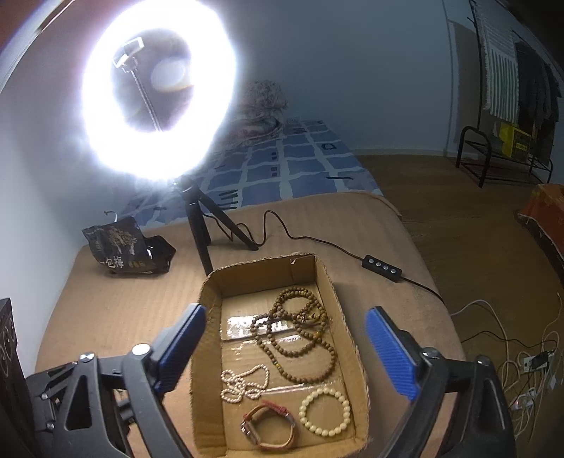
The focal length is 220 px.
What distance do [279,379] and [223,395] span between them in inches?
3.03

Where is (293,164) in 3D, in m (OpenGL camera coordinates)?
(0.036, 0.285, -0.736)

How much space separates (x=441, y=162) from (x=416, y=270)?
1641 mm

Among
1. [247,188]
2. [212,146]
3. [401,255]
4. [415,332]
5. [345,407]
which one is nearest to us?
[345,407]

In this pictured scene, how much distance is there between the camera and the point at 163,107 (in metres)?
0.206

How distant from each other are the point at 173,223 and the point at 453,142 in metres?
2.167

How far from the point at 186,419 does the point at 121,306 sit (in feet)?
0.948

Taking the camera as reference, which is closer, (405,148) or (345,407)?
(345,407)

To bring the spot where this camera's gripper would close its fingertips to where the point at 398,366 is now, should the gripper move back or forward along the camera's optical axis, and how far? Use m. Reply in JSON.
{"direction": "back", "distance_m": 0.058}

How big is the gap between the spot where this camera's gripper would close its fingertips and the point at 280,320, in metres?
0.180

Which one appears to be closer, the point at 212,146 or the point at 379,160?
the point at 212,146

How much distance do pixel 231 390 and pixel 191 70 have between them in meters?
0.384

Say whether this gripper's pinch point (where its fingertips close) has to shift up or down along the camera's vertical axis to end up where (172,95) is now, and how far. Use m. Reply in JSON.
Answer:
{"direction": "up", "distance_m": 0.217}

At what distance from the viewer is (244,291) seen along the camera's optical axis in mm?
337

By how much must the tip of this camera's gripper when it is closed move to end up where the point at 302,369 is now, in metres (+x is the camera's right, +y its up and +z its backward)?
(0.023, -0.122, -0.112)

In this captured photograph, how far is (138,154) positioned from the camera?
9.77 inches

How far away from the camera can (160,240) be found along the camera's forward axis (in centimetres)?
40.7

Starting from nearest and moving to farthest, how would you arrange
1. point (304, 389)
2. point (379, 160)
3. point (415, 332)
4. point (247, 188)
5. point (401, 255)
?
point (304, 389) < point (415, 332) < point (401, 255) < point (247, 188) < point (379, 160)

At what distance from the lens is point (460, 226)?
82.1cm

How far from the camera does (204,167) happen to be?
2.859 feet

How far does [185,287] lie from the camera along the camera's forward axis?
379 mm

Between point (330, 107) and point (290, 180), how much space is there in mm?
1055

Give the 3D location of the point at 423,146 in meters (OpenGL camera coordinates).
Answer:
(1.193, 0.838, -1.425)

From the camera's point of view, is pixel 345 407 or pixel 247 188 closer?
pixel 345 407

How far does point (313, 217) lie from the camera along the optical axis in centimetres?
47.3

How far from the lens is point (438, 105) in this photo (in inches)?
44.90

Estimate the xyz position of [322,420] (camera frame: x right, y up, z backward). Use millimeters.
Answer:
(44, -202, -185)
